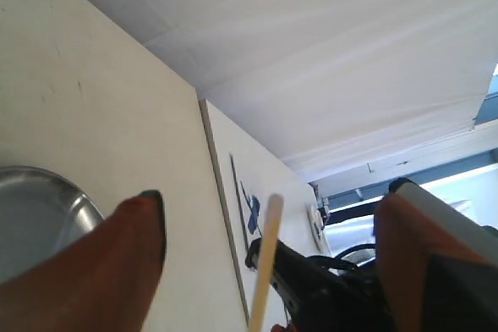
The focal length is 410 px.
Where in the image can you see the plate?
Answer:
x=35, y=200
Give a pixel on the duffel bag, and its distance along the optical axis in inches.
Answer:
The camera can't see the duffel bag from here.
